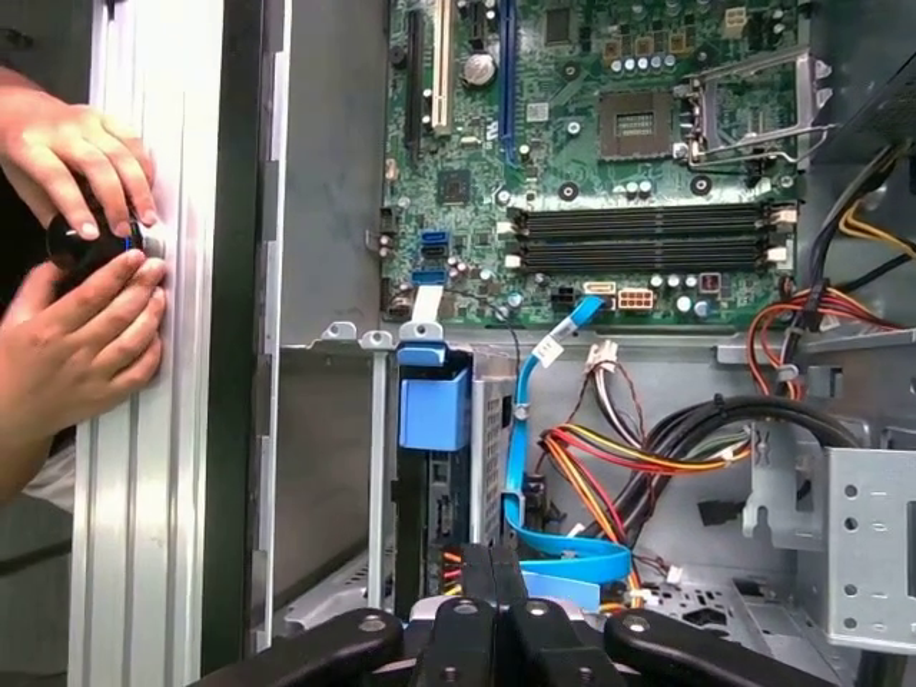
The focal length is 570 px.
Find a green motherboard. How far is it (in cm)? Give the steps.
Pixel: (541, 186)
Endpoints: (387, 157), (795, 167)
Size in pixels = sqrt((795 - 387)**2 + (167 - 157)**2) = 408 px
Actual size ~ 24.2 cm
Depth = focal length * actual size / size in pixels = 570 * 24.2 / 408 = 33.8 cm
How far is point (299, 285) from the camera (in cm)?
28.5
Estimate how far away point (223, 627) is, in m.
0.214
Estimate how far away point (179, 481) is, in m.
0.428
